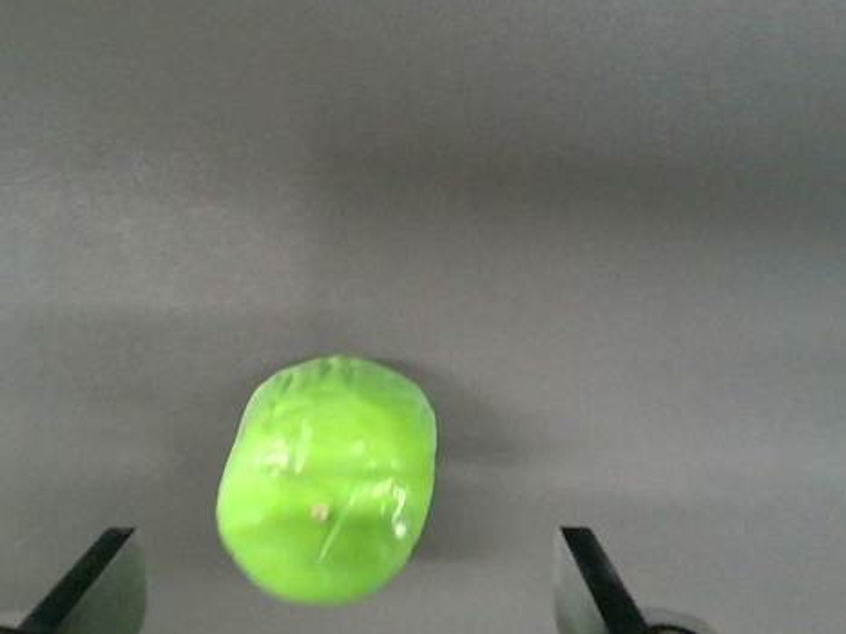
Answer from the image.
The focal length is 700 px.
1. Tell me the width of the apple in the real world. Report lengths in centimetres.
6.1
